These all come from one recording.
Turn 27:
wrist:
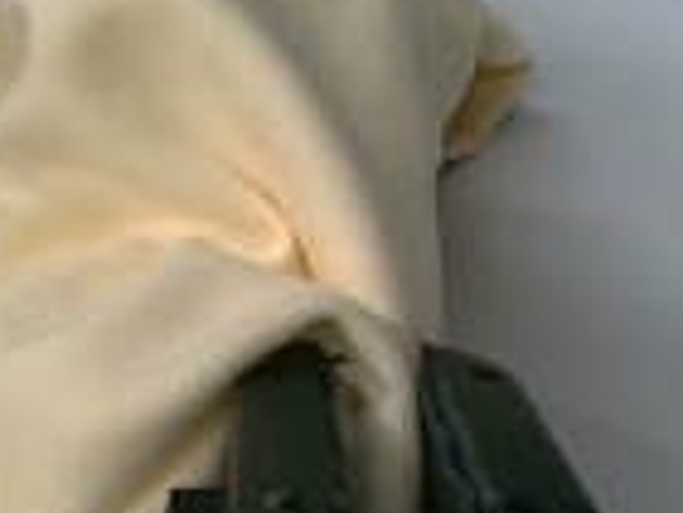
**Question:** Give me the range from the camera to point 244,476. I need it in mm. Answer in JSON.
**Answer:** {"estimate_mm": 80}

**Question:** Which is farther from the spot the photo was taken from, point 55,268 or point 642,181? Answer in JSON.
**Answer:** {"estimate": "point 642,181"}

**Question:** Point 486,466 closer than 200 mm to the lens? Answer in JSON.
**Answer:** {"estimate": true}

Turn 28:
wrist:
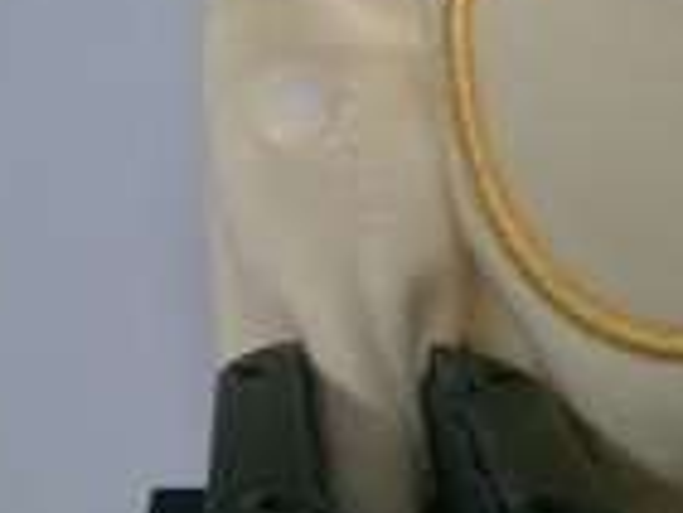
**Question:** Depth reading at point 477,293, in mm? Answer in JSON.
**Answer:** {"estimate_mm": 99}

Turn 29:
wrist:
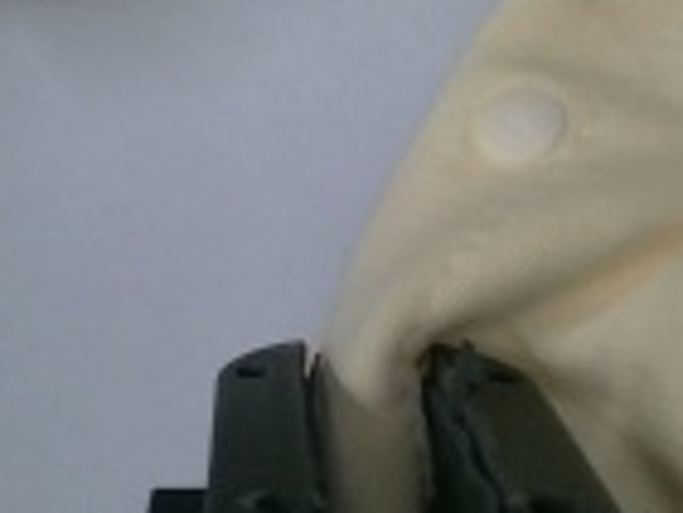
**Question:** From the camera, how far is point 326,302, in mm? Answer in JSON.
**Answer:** {"estimate_mm": 143}

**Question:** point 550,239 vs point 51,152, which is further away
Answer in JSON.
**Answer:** {"estimate": "point 51,152"}

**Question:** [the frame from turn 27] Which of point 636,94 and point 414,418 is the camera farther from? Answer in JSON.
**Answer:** {"estimate": "point 636,94"}

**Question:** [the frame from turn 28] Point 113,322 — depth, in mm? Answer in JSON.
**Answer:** {"estimate_mm": 151}

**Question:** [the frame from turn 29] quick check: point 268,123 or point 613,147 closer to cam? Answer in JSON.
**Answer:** {"estimate": "point 613,147"}

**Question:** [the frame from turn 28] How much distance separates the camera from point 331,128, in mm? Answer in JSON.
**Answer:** {"estimate_mm": 103}

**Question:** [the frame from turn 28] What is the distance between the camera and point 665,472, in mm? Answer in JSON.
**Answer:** {"estimate_mm": 84}

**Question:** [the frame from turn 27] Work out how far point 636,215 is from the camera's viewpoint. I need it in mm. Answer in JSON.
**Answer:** {"estimate_mm": 224}

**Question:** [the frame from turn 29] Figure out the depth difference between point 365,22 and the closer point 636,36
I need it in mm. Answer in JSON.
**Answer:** {"estimate_mm": 47}

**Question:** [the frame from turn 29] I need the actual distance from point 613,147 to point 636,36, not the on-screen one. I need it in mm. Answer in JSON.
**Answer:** {"estimate_mm": 15}

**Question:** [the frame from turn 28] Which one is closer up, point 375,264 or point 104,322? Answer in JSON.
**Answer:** {"estimate": "point 375,264"}

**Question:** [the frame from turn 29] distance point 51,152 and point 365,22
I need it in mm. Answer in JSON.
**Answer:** {"estimate_mm": 54}

